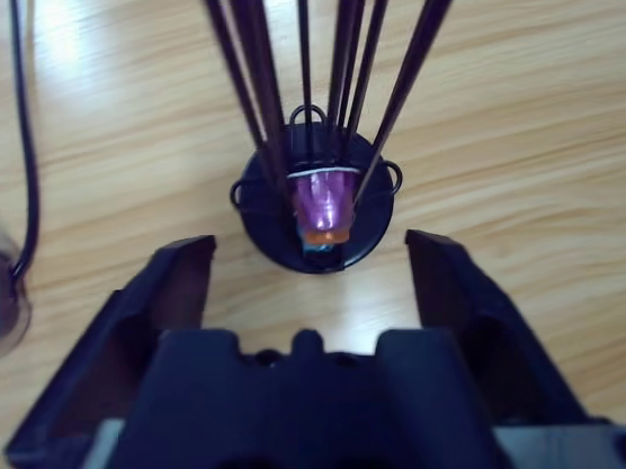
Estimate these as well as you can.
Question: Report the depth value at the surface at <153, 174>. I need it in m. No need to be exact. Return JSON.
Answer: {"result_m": 0.25}

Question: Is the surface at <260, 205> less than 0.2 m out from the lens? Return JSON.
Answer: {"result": false}

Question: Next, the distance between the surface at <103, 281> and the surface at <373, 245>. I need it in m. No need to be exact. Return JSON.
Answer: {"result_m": 0.19}

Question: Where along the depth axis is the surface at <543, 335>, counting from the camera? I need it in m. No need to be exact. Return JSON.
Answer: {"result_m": 0.23}

